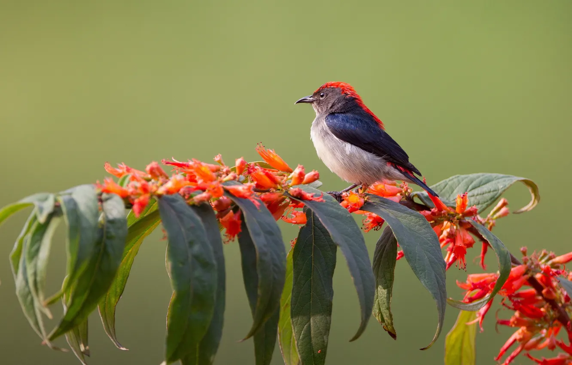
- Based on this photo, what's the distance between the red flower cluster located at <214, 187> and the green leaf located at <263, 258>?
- 0.046 metres
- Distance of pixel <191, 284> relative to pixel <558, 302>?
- 0.217 metres
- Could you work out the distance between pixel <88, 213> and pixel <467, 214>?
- 0.216 metres
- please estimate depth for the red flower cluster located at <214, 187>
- 0.377 metres
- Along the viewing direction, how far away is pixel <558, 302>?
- 0.437 metres
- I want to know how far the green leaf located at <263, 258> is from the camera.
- 0.357 metres
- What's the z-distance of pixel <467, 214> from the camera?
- 0.443 metres
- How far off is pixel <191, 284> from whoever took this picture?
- 0.351 metres
